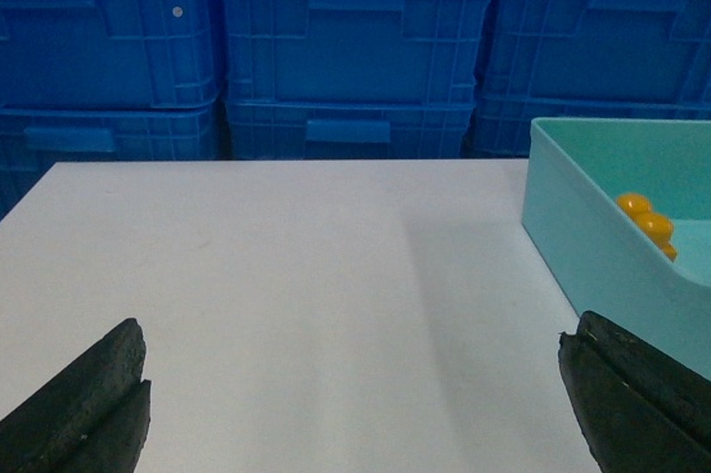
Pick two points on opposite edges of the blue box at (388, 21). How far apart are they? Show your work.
Real span ≈ 29.2 cm
Endpoints: (226, 21), (482, 21)
Span in pixels = 482 - 226 = 256 px
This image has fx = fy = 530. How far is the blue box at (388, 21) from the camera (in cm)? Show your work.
Depth = focal length · real span / span in pixels = 530 · 29.2 / 256 = 60.5 cm
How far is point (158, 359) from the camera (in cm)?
35.5
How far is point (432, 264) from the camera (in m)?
0.451
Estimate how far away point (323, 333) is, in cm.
37.7
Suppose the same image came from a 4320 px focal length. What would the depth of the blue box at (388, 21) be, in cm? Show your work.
Depth = focal length · real span / span in pixels = 4320 · 29.2 / 256 = 492.8 cm
